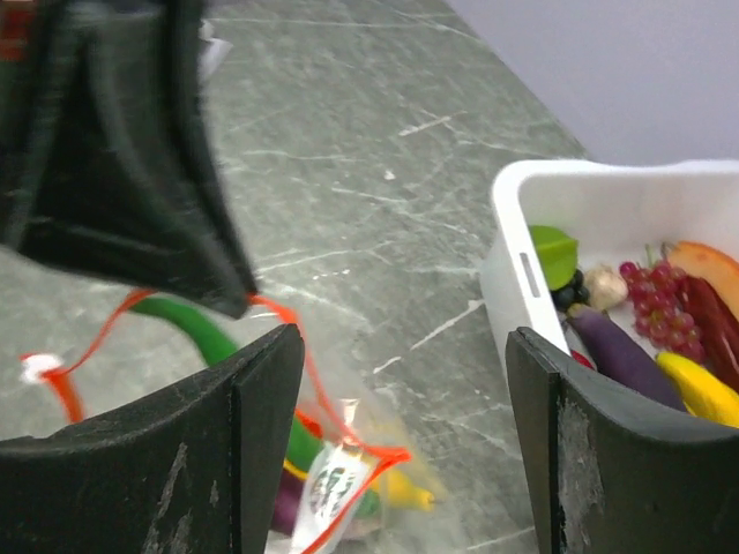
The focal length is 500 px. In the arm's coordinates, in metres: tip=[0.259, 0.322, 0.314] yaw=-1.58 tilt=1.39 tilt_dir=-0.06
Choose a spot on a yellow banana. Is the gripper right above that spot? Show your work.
Yellow banana: pixel (714, 403)
Spot straight below the gripper: (329, 477)
Offset right in the picture ≈ 0.335 m
Offset up in the picture ≈ 0.064 m
Picture right, in the arm's axes = (cos(yaw), sin(yaw)) = (cos(-1.58), sin(-1.58)) = (-0.009, -1.000)
Picture up, in the arm's axes = (-sin(yaw), cos(yaw)) = (1.000, -0.009)
Move = offset right · picture right + offset up · picture up = 0.335 · (-0.009, -1.000) + 0.064 · (1.000, -0.009) = (0.061, -0.336) m
Target = tip + move = (0.259, 0.322) + (0.061, -0.336) = (0.320, -0.014) m
Length of the move = √(0.061² + (-0.336)²) = 0.341 m
Lined up (within 0.02 m)? 0.341 ≥ 0.02, so no
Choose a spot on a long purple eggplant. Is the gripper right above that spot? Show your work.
Long purple eggplant: pixel (622, 360)
Spot straight below the gripper: (329, 477)
Offset right in the picture ≈ 0.237 m
Offset up in the picture ≈ 0.091 m
Picture right, in the arm's axes = (cos(yaw), sin(yaw)) = (cos(-1.58), sin(-1.58)) = (-0.009, -1.000)
Picture up, in the arm's axes = (-sin(yaw), cos(yaw)) = (1.000, -0.009)
Move = offset right · picture right + offset up · picture up = 0.237 · (-0.009, -1.000) + 0.091 · (1.000, -0.009) = (0.089, -0.238) m
Target = tip + move = (0.259, 0.322) + (0.089, -0.238) = (0.348, 0.084) m
Length of the move = √(0.089² + (-0.238)²) = 0.254 m
Lined up (within 0.02 m)? 0.254 ≥ 0.02, so no
